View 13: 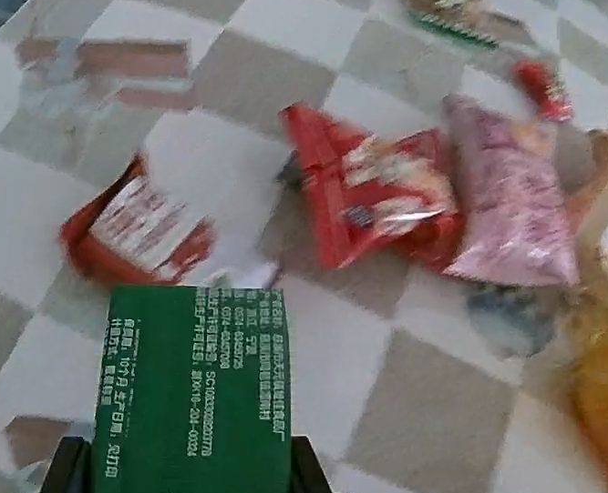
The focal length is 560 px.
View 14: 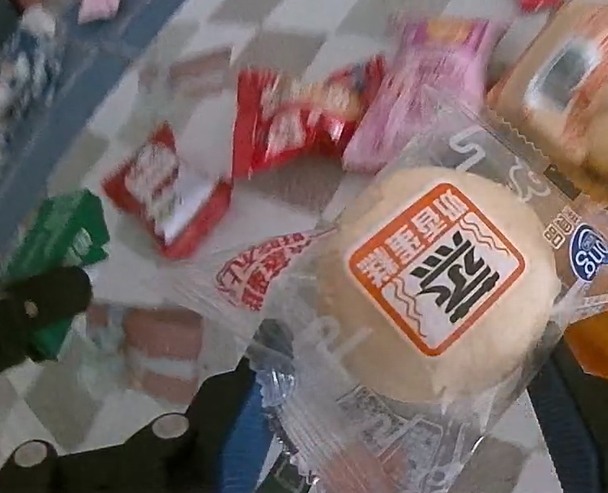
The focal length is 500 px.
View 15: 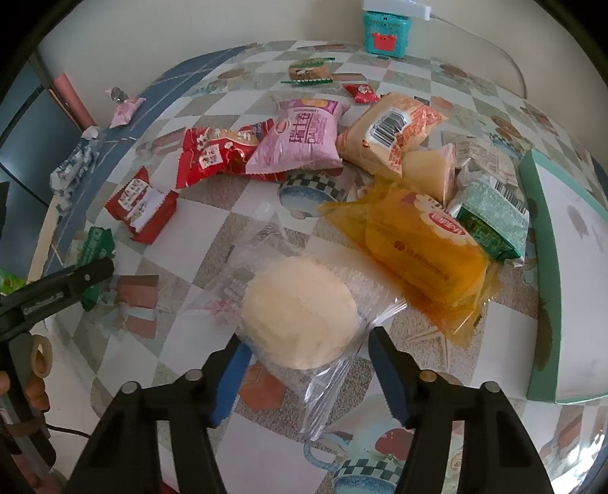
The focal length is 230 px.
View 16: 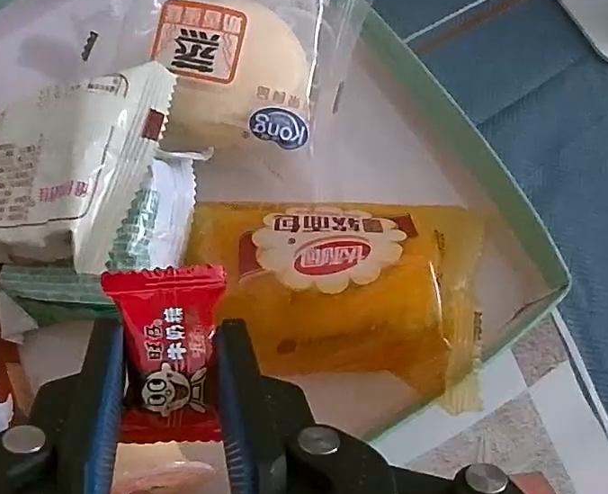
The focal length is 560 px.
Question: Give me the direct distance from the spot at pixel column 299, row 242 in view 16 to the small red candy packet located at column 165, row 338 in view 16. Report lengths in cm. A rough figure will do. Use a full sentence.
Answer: The direct distance between the spot at pixel column 299, row 242 in view 16 and the small red candy packet located at column 165, row 338 in view 16 works out to 5 centimetres.

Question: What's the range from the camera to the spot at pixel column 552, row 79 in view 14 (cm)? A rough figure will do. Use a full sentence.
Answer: The spot at pixel column 552, row 79 in view 14 sits 19 centimetres from the camera.

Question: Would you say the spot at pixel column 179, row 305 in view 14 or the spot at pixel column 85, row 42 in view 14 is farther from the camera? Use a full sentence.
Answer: Of the spot at pixel column 179, row 305 in view 14 and the spot at pixel column 85, row 42 in view 14, the one with the larger depth is the spot at pixel column 85, row 42 in view 14.

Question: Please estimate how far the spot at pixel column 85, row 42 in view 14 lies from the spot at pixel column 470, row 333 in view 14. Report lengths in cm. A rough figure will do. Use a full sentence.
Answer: In the real scene, the spot at pixel column 85, row 42 in view 14 and the spot at pixel column 470, row 333 in view 14 are separated by 52 centimetres, point to point.

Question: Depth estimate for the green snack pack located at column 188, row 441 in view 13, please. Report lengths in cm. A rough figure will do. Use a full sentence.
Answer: From the lens, the green snack pack located at column 188, row 441 in view 13 is about 10 centimetres away.

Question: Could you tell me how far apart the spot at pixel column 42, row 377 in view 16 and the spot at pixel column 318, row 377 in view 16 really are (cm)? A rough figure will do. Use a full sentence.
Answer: Measured point to point, the spot at pixel column 42, row 377 in view 16 and the spot at pixel column 318, row 377 in view 16 are 10 centimetres apart.

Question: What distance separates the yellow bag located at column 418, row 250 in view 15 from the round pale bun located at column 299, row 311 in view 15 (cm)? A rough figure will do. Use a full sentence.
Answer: As the crow flies, the yellow bag located at column 418, row 250 in view 15 to the round pale bun located at column 299, row 311 in view 15 is 6 centimetres.

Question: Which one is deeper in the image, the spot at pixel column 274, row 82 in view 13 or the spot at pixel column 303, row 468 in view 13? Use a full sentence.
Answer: Out of the spot at pixel column 303, row 468 in view 13 and the spot at pixel column 274, row 82 in view 13, the one further from the camera is the spot at pixel column 274, row 82 in view 13.

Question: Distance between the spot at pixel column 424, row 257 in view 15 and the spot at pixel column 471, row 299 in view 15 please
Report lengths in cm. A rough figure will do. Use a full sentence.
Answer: Taking depth into account, the spot at pixel column 424, row 257 in view 15 and the spot at pixel column 471, row 299 in view 15 are 4 centimetres apart.

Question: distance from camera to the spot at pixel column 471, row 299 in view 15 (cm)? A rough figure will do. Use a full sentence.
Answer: Seen from the camera, the spot at pixel column 471, row 299 in view 15 lies at a depth of 10 centimetres.

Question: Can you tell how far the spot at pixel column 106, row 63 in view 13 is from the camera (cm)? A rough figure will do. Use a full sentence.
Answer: The estimated depth of the spot at pixel column 106, row 63 in view 13 from the camera is 27 centimetres.

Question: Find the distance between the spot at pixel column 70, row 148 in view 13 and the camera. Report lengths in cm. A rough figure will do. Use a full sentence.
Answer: The z-distance from the camera to the spot at pixel column 70, row 148 in view 13 is 24 centimetres.

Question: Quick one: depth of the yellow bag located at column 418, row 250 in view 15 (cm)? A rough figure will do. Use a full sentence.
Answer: Relative to the camera, the yellow bag located at column 418, row 250 in view 15 sits at a depth of 10 centimetres.

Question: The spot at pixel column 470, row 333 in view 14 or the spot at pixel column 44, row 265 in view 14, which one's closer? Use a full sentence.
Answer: Between the spot at pixel column 44, row 265 in view 14 and the spot at pixel column 470, row 333 in view 14, the one more in the foreground is the spot at pixel column 470, row 333 in view 14.

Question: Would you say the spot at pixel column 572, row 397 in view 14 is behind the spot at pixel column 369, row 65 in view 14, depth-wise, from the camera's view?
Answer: no

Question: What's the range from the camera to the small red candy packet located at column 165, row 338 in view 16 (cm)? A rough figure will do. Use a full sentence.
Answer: The range from the camera to the small red candy packet located at column 165, row 338 in view 16 is 11 centimetres.

